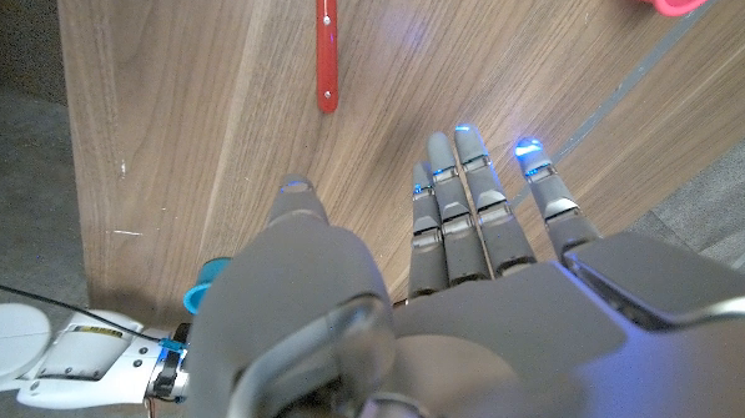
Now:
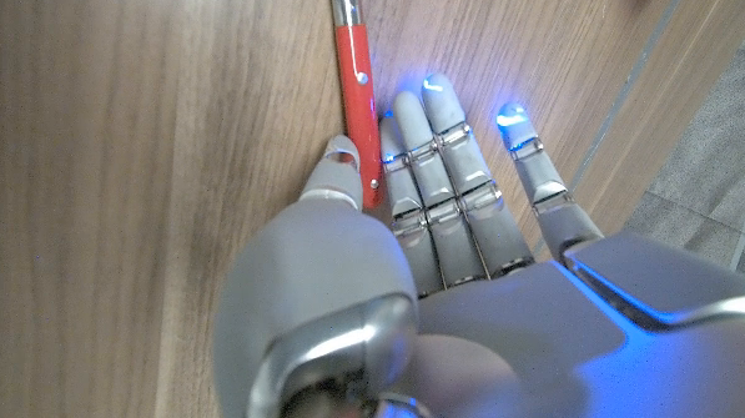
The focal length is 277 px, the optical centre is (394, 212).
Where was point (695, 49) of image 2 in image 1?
[723, 79]
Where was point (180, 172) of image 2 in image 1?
[246, 54]
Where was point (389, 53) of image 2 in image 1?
[379, 13]
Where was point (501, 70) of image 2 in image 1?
[472, 45]
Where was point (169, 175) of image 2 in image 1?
[241, 53]
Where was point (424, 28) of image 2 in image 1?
[407, 1]
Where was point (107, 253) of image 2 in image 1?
[207, 87]
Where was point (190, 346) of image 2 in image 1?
[235, 160]
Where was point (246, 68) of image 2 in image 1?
[289, 3]
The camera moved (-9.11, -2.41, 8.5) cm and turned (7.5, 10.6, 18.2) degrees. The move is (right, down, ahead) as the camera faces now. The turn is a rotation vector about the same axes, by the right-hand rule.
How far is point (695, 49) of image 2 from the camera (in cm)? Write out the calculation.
Same point in image 1: (723, 79)
Lens distortion: small, but non-square pixels can throw off triangulation
Depth ≈ 32.8 cm
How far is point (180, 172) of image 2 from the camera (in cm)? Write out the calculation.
Same point in image 1: (246, 54)
Lens distortion: small, but non-square pixels can throw off triangulation
Depth ≈ 11.9 cm
